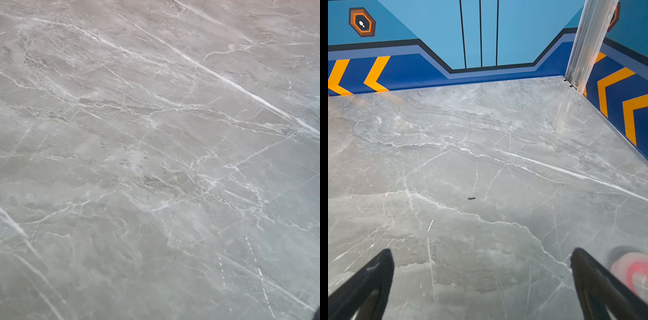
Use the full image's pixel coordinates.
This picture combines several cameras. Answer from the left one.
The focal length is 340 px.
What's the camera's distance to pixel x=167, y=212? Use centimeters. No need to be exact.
21 cm
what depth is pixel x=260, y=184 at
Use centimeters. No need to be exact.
23 cm
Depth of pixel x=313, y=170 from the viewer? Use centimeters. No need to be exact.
24 cm
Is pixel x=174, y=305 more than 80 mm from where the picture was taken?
yes
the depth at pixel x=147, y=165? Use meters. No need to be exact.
0.23 m
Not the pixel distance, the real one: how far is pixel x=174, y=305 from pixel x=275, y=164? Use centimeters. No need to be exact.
12 cm
